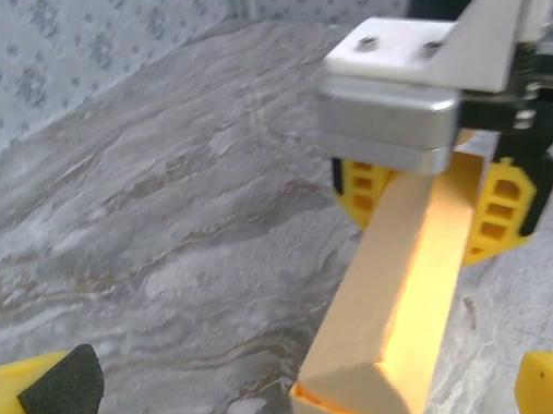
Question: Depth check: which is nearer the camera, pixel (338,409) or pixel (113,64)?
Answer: pixel (338,409)

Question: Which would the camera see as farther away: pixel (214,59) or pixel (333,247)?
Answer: pixel (214,59)

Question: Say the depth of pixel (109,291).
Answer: 315 mm

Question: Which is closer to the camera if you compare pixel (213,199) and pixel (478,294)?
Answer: pixel (478,294)

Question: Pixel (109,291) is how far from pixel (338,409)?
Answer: 234 mm

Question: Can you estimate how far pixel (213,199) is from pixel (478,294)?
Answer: 226 mm

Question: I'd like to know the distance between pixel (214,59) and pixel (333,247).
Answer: 424 mm

